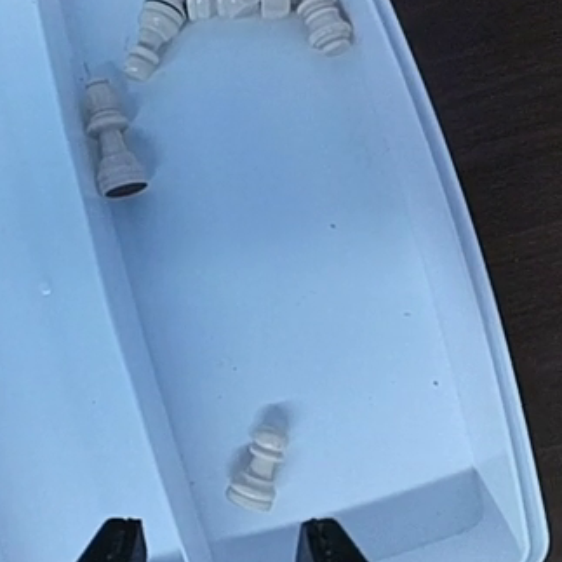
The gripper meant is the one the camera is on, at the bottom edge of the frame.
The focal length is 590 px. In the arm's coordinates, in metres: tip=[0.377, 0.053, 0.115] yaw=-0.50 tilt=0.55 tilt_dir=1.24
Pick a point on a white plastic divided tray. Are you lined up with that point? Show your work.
White plastic divided tray: at (341, 256)
Where the gripper would land: (249, 437)
Gap right in the picture ≈ 0.032 m
Gap up in the picture ≈ 0.058 m
Picture right, in the arm's axes = (cos(yaw), sin(yaw)) = (cos(-0.50), sin(-0.50)) = (0.878, -0.479)
Picture up, in the arm's axes = (-sin(yaw), cos(yaw)) = (0.479, 0.878)
Move = gap right · picture right + gap up · picture up = 0.032 · (0.878, -0.479) + 0.058 · (0.479, 0.878) = (0.056, 0.036) m
Goal = tip + move = (0.377, 0.053) + (0.056, 0.036) = (0.433, 0.089) m
Length of the move = √(0.056² + 0.036²) = 0.067 m
Lined up (within 0.02 m)? 0.067 ≥ 0.02, so no
